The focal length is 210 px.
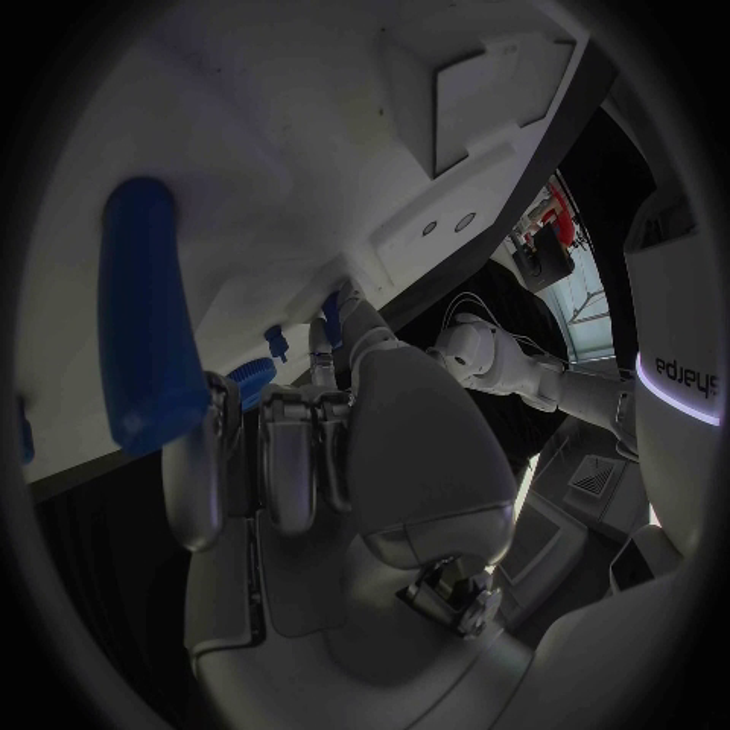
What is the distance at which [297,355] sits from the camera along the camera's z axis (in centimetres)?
23.2

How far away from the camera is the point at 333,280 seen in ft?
0.42

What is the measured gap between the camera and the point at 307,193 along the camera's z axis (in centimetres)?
6.6

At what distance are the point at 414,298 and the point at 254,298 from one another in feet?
1.11

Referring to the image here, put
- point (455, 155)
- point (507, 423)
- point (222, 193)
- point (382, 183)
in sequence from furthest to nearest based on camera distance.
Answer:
1. point (507, 423)
2. point (382, 183)
3. point (455, 155)
4. point (222, 193)

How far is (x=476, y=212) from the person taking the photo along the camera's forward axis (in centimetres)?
14.9

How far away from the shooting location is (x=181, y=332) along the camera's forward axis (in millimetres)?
22

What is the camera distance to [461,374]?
0.32 m

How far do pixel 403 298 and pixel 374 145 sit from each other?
0.28 meters

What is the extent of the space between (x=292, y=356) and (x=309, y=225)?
6.26 inches

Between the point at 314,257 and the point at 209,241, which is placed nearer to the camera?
the point at 209,241

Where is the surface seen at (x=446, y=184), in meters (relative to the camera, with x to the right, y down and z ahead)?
(0.052, -0.088, 0.099)

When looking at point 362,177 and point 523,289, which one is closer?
point 362,177

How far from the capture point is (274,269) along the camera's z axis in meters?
0.09

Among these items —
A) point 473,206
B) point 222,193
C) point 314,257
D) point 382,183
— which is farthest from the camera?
point 473,206

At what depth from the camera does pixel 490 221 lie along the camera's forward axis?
0.657ft

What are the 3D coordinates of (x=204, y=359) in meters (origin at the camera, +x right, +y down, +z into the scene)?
(-0.102, -0.002, 0.109)

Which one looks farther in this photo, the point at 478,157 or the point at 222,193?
the point at 478,157

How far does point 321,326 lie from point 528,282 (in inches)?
71.05

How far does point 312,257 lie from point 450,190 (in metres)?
0.09

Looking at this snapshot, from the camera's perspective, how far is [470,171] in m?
0.09

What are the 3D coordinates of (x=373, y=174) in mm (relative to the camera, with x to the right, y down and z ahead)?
(5, -67, 74)

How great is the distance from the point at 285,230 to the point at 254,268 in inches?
0.80
